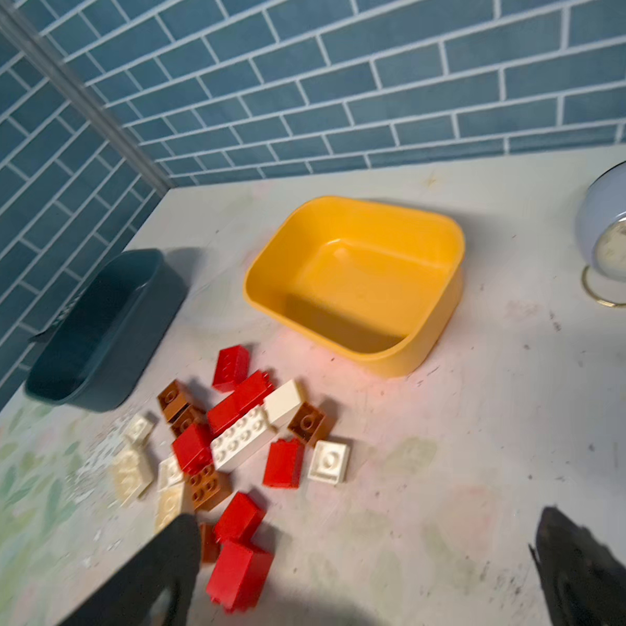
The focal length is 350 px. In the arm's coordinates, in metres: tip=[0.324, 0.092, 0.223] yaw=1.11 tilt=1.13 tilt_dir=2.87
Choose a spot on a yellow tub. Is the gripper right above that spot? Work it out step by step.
Yellow tub: at (356, 283)
Going straight down, the gripper lands at: (467, 571)
Offset right in the picture ≈ -0.088 m
Offset up in the picture ≈ 0.287 m
Picture right, in the arm's axes = (cos(yaw), sin(yaw)) = (cos(1.11), sin(1.11)) = (0.445, 0.896)
Picture up, in the arm's axes = (-sin(yaw), cos(yaw)) = (-0.896, 0.445)
Move = offset right × picture right + offset up × picture up = -0.088 × (0.445, 0.896) + 0.287 × (-0.896, 0.445) = (-0.296, 0.049) m
Goal = tip + move = (0.324, 0.092) + (-0.296, 0.049) = (0.028, 0.141) m
Length of the move = √((-0.296)² + 0.049²) = 0.300 m
Lined up (within 0.02 m)? 0.300 ≥ 0.02, so no
